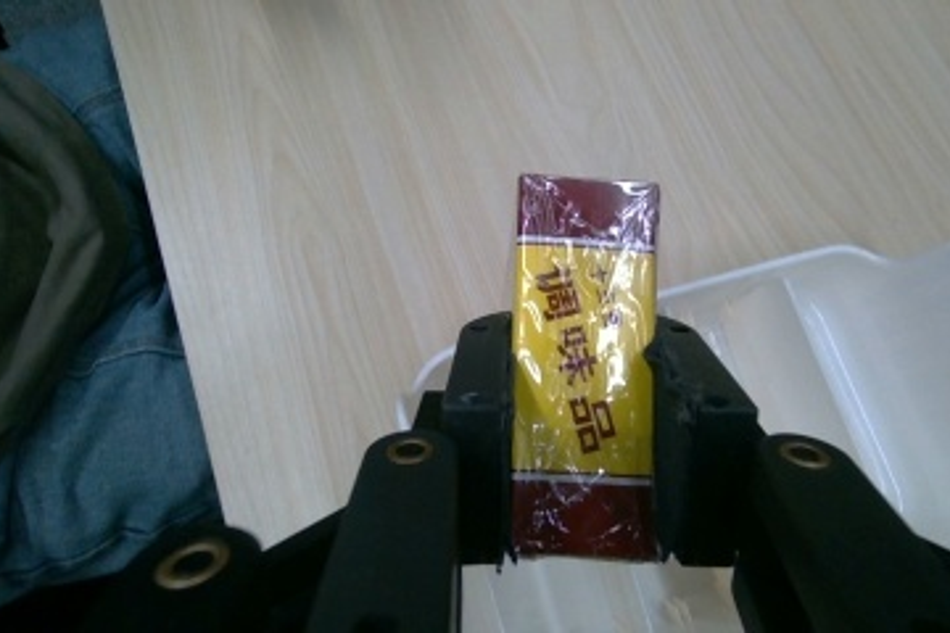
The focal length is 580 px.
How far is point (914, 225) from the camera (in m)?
0.33
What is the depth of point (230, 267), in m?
0.29
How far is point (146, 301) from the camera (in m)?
0.38
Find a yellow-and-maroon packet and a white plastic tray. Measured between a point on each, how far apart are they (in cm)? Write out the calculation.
Yellow-and-maroon packet: pixel (584, 296), depth ≈ 9.5 cm
White plastic tray: pixel (877, 349), depth ≈ 28.4 cm
Offset across the image ≈ 17.0 cm
Depth offset = 28.4 − 9.5 = 18.9 cm
Straight-line distance = √(offset across the image² + depth offset²) = √(17.0² + 18.9²) = 25.4 cm
